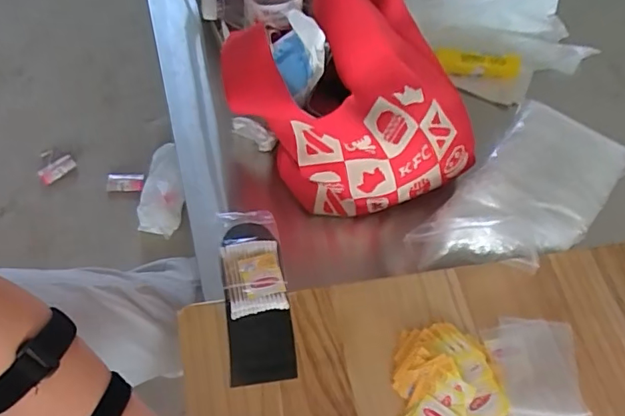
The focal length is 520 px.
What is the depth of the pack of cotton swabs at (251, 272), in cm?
53.7
